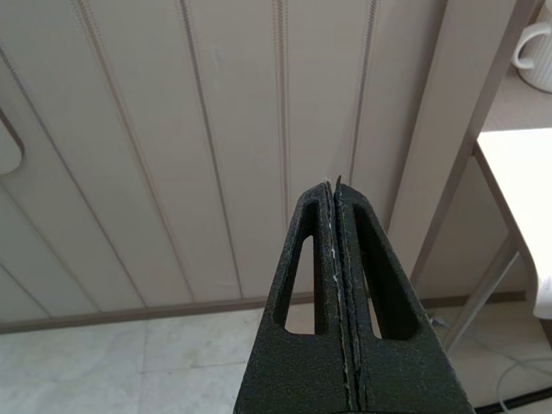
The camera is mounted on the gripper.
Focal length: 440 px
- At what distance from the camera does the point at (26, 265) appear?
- About 986 millimetres
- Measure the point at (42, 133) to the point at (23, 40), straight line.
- About 162 millimetres
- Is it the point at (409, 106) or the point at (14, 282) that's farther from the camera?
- The point at (14, 282)
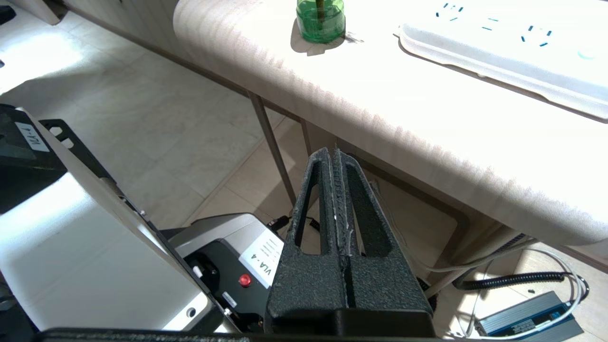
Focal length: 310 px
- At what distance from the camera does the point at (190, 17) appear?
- About 349 millimetres
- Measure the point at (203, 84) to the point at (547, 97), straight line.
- About 1344 millimetres
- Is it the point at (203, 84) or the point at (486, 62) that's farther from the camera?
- The point at (203, 84)
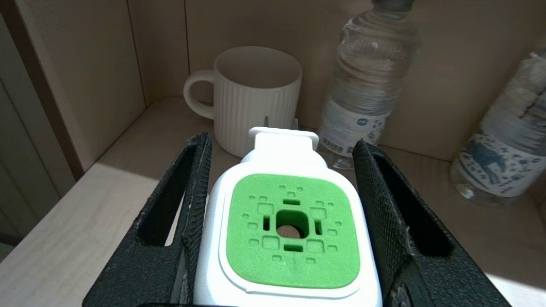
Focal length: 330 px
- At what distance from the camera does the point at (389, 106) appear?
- About 329 millimetres
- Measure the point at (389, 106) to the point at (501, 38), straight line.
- About 121 millimetres
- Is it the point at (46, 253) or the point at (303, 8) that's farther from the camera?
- The point at (303, 8)
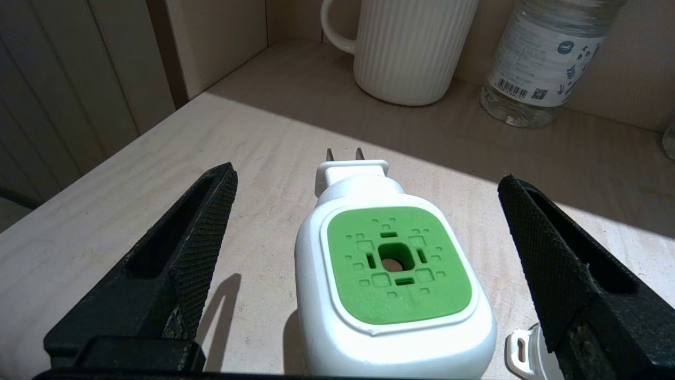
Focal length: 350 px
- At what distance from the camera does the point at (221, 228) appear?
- About 102 millimetres
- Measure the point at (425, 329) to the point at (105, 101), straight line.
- About 768 millimetres
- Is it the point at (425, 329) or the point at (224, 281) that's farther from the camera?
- The point at (224, 281)
